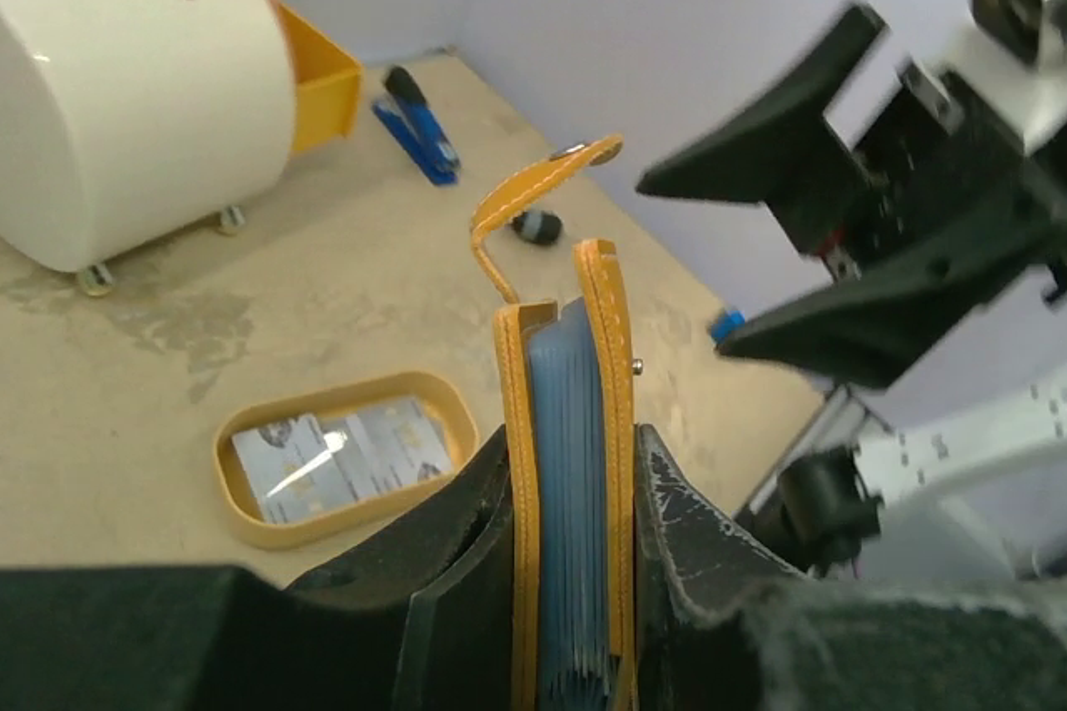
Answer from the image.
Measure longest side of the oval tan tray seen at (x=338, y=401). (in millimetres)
191 millimetres
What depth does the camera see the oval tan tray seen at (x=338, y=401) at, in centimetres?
57.5 centimetres
